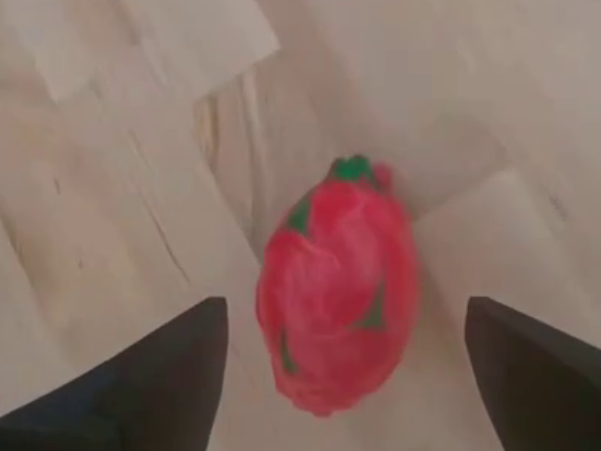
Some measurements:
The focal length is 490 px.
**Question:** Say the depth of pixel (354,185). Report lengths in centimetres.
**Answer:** 13.3 cm.

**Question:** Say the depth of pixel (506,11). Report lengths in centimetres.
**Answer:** 16.1 cm.

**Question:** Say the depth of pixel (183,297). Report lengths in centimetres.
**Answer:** 18.8 cm.

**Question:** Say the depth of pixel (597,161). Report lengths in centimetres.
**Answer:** 15.4 cm.

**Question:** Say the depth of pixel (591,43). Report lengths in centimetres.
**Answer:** 15.4 cm.

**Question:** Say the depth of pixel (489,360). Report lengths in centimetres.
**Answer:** 9.6 cm.

